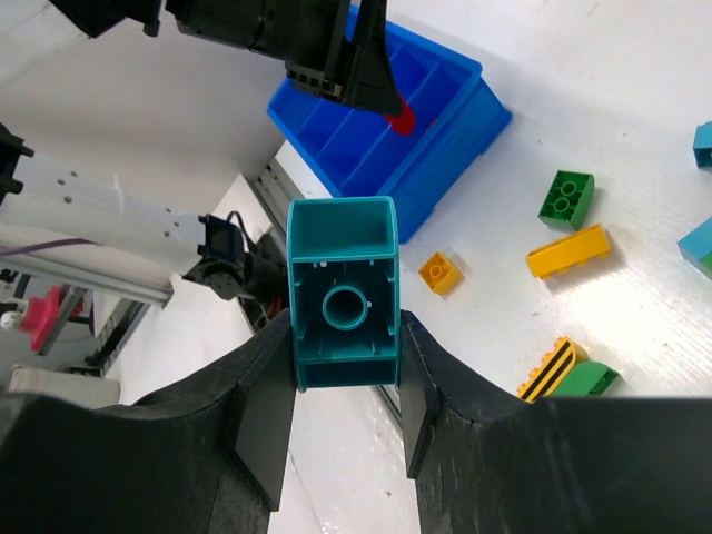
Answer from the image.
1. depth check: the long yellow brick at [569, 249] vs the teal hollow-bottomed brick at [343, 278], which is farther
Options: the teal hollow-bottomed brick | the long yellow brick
the long yellow brick
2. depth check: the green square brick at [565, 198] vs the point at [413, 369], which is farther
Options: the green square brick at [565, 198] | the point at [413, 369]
the green square brick at [565, 198]
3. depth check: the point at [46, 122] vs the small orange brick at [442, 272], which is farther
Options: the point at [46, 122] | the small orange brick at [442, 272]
the point at [46, 122]
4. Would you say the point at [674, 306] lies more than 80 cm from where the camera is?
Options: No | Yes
No
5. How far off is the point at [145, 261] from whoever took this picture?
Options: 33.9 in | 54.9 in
33.9 in
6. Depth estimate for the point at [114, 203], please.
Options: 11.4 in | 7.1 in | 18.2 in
18.2 in
